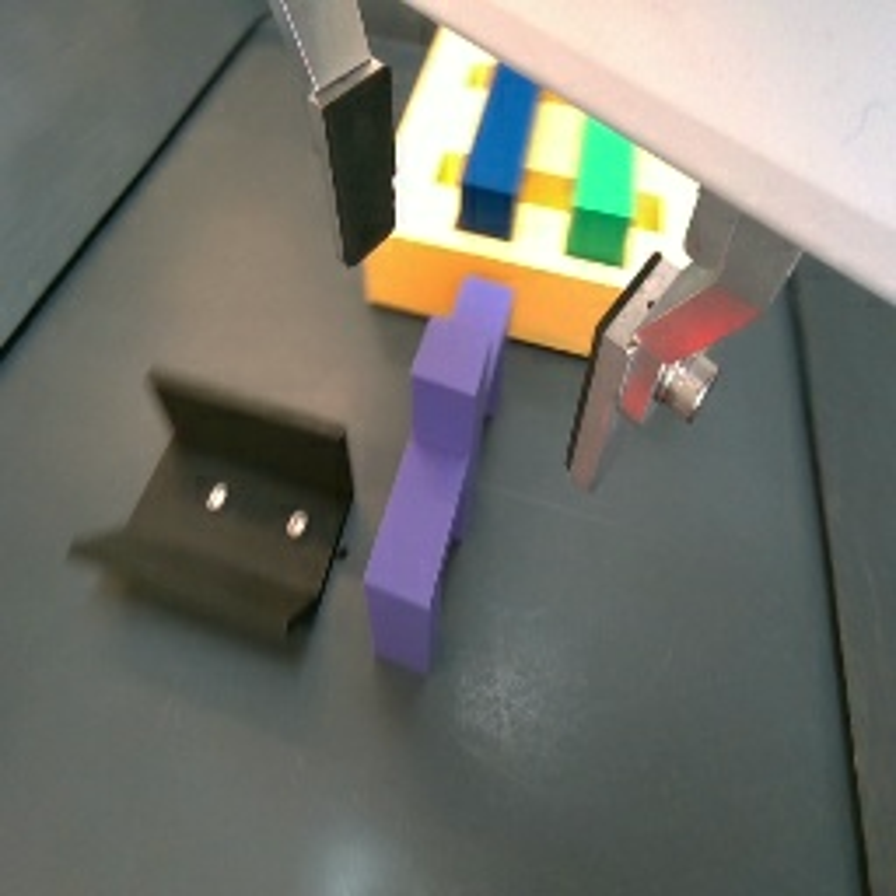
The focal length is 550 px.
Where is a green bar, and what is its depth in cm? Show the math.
Position in the image: (603, 187)
Edges: (578, 189), (634, 197)
Span in the image = sqrt((634 - 578)^2 + (197 - 189)^2) = 57 px
Real span: about 3.4 cm
Distance = focal length * real span / span in the image = 550 * 3.4 / 57 = 32.8 cm
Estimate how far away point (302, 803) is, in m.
0.256
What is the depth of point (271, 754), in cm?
26.6
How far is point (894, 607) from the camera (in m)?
0.273
